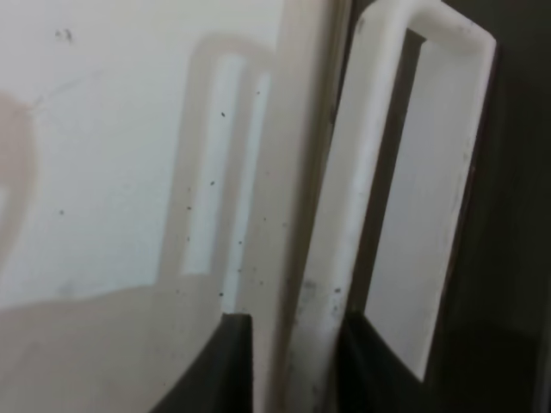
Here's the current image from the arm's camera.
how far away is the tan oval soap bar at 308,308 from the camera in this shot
I can't answer that: there isn't a tan oval soap bar in the photo.
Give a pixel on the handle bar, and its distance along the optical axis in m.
331,216, 0.104m
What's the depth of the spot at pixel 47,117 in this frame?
approximately 0.110m
